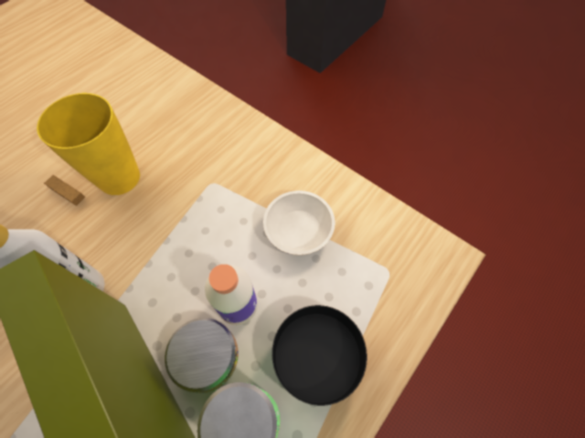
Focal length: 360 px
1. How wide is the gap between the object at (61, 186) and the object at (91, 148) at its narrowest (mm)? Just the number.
23
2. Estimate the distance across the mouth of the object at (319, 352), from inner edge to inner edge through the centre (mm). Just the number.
110
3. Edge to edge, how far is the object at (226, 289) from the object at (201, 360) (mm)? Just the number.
6
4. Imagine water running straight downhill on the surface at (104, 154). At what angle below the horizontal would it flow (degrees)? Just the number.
85
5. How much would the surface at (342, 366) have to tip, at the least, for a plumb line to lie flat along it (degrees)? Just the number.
90
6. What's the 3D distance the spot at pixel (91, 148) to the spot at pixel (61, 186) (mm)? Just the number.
154
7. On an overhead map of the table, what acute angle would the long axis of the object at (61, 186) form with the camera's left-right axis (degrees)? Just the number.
32
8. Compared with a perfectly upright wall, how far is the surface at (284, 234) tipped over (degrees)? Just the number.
89
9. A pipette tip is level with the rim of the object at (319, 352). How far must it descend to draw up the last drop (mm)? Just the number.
38
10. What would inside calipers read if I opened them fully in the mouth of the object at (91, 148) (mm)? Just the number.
91
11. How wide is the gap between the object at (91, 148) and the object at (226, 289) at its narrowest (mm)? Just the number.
222
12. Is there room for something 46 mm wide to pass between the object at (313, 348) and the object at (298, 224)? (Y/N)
Y
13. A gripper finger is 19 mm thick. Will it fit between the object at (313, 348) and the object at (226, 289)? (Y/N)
Y
